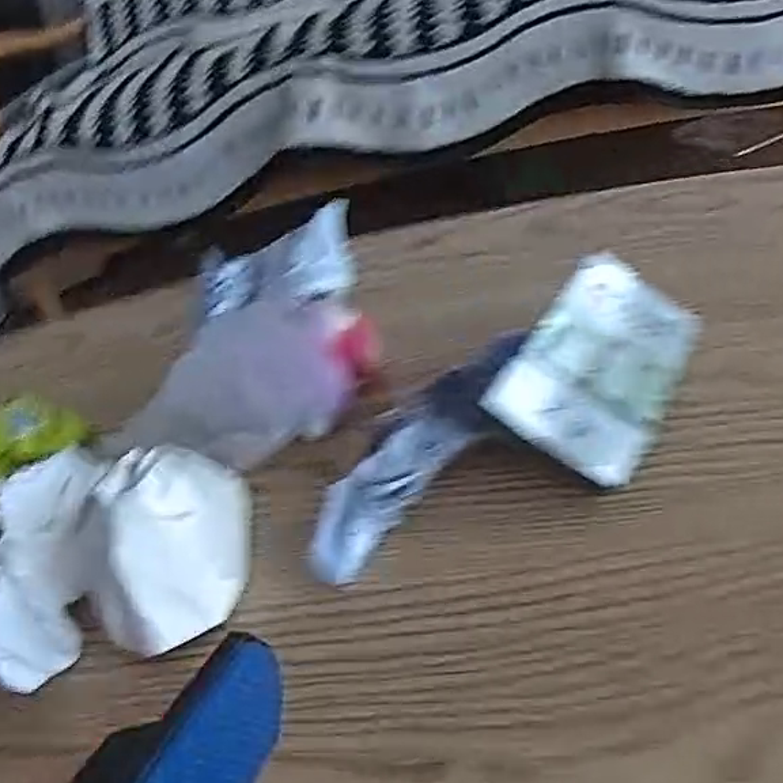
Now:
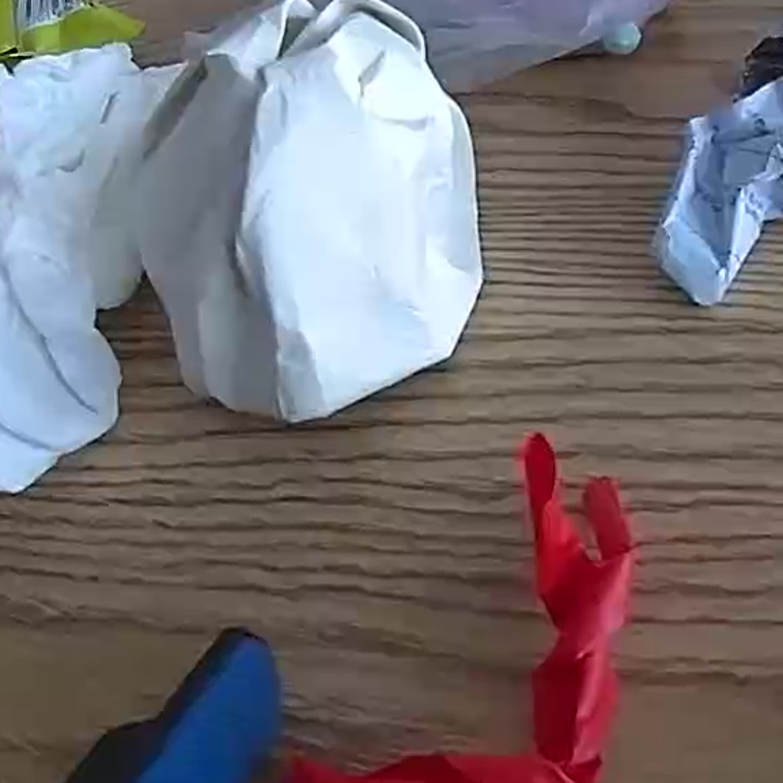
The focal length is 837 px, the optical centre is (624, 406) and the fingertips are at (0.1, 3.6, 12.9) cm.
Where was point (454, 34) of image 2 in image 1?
[233, 437]
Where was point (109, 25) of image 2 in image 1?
[61, 432]
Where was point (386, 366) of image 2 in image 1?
[192, 630]
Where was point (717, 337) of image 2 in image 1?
[344, 601]
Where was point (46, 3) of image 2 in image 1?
[24, 420]
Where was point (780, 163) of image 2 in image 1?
[378, 501]
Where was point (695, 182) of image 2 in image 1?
[335, 521]
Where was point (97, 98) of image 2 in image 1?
[57, 485]
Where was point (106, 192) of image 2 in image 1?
[64, 542]
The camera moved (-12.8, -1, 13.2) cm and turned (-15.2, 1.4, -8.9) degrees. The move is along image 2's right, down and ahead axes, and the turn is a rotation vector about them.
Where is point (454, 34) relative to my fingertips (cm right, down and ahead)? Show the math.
In image 1: (233, 437)
Lens distortion: too large to triangulate
Depth by eye ~ 17.4 cm
Right of the camera ~ -3.9 cm
Down from the camera ~ -8.4 cm
Offset = (right, down, depth) - fingertips = (-3.9, -8.4, 17.4) - (0.1, 3.6, 12.9) = (-4.0, -12.0, 4.5) cm
Would the fingertips close on that exact spot? no
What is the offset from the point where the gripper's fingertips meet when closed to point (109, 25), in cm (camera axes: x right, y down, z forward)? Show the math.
In image 1: (61, 432)
Lens distortion: too large to triangulate
Depth by eye ~ 17.6 cm
Right of the camera ~ -13.8 cm
Down from the camera ~ -10.2 cm
Offset = (right, down, depth) - fingertips = (-13.8, -10.2, 17.6) - (0.1, 3.6, 12.9) = (-13.9, -13.8, 4.7) cm
Would the fingertips close on that exact spot? no
